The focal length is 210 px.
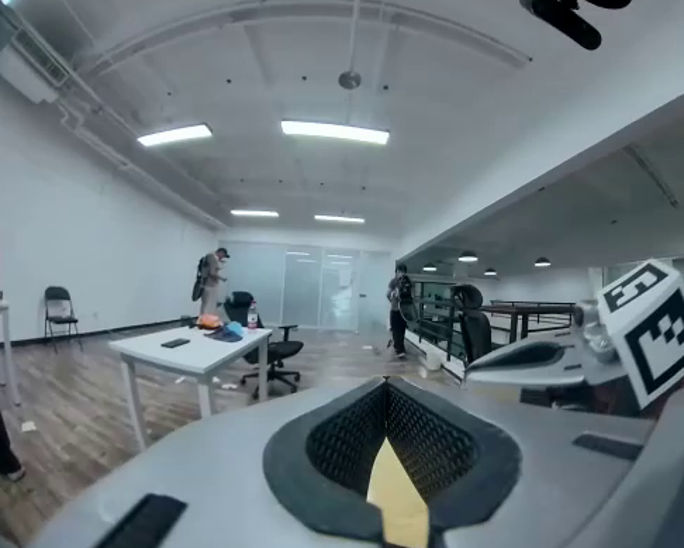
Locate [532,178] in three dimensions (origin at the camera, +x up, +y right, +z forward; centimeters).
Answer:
(85.7, 161.9, 129.6)

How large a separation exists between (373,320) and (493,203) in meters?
4.565

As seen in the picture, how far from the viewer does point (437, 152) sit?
328.4 cm

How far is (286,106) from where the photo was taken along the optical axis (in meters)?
2.698

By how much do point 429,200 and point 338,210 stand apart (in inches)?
118.61

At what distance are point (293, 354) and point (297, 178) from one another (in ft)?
13.716

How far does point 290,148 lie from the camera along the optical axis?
3788 millimetres

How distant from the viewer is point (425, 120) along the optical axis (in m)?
2.597

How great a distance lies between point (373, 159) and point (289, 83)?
83.37 inches

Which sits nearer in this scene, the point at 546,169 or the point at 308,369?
the point at 546,169

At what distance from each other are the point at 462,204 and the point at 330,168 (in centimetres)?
296.8

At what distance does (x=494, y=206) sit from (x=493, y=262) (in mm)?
4848

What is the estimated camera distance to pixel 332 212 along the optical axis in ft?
20.052

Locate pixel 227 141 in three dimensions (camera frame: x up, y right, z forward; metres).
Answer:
(2.481, -2.281, 3.580)

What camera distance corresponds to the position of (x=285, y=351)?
2.186 meters

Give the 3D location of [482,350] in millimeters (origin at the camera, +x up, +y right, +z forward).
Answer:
(-420, 737, 951)

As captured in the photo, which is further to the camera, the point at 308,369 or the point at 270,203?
the point at 270,203

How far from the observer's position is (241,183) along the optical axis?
5396 millimetres

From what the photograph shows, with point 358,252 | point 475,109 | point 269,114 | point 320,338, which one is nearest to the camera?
point 475,109

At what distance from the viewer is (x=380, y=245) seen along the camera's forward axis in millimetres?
6037

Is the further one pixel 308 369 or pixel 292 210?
pixel 292 210

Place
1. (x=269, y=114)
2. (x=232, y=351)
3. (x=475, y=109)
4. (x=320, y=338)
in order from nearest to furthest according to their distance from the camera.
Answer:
(x=232, y=351) < (x=475, y=109) < (x=269, y=114) < (x=320, y=338)

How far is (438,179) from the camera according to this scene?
3365 millimetres
